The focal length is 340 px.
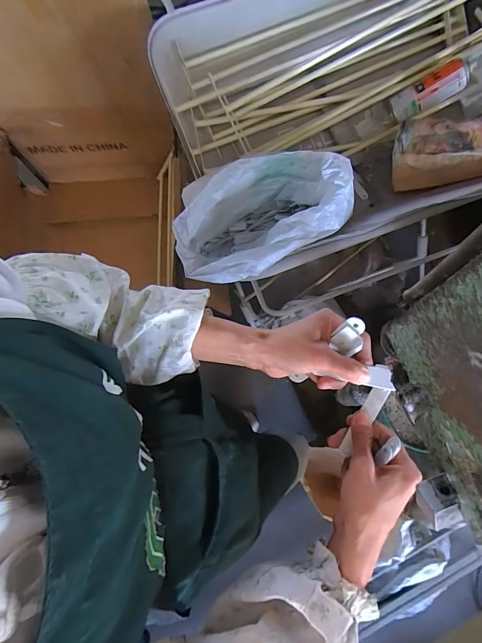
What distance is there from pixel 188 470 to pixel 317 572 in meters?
0.19

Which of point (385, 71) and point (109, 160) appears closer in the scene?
point (385, 71)

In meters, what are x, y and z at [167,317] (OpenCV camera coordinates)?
(-0.070, -0.005, 0.352)

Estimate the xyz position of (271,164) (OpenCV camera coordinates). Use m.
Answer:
(0.062, -0.286, 0.611)

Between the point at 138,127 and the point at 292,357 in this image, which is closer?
the point at 292,357

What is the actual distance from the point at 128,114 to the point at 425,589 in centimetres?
180.4

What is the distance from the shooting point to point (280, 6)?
79.2cm

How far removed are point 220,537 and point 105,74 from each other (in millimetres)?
1215

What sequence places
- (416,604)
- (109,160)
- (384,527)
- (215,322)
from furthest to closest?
(109,160), (416,604), (215,322), (384,527)

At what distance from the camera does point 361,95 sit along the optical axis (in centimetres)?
76.5

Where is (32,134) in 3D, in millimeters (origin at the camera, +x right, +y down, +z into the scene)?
(-734, -677, 1297)

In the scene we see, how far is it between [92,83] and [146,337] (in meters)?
1.06

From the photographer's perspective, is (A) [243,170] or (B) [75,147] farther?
(B) [75,147]

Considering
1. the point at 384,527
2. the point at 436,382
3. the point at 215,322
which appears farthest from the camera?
the point at 215,322

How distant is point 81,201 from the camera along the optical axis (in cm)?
152.1

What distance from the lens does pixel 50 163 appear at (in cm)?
144.2

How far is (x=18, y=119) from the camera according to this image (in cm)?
121.3

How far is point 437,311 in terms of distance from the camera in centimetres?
12.8

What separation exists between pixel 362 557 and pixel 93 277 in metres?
0.36

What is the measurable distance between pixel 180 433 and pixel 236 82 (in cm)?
76.1

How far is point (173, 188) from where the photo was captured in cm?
145.9

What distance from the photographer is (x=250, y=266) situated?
0.57m

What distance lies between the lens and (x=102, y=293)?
14.14 inches
